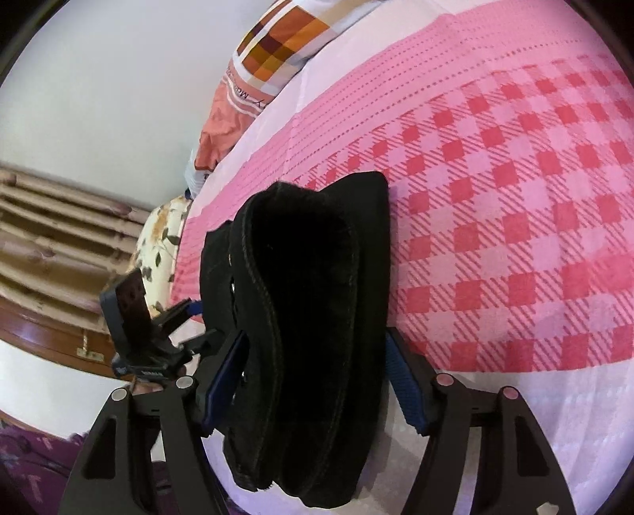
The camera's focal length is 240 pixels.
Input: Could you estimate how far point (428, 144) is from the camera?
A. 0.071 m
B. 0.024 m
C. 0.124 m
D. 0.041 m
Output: C.
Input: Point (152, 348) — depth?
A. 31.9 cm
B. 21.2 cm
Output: B.
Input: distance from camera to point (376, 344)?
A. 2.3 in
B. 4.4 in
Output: B.
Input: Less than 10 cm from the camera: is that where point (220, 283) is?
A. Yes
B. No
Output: B.
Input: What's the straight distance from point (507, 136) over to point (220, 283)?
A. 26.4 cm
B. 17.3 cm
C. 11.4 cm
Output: A.
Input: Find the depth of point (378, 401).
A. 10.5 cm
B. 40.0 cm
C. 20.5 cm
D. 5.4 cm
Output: A.
